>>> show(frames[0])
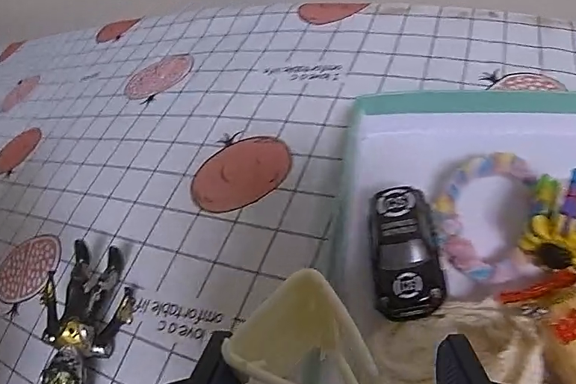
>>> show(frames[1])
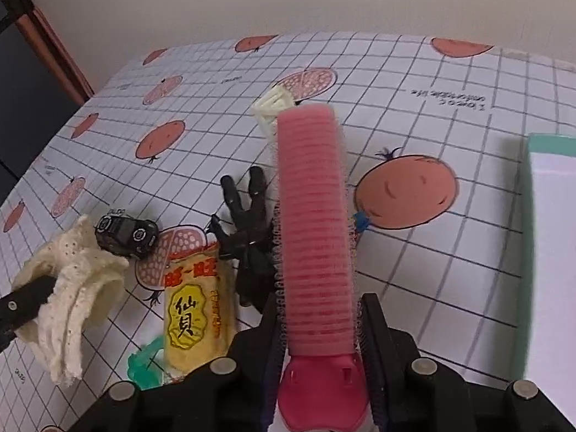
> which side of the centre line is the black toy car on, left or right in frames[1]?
Left
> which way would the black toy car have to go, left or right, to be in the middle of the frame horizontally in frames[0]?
Left
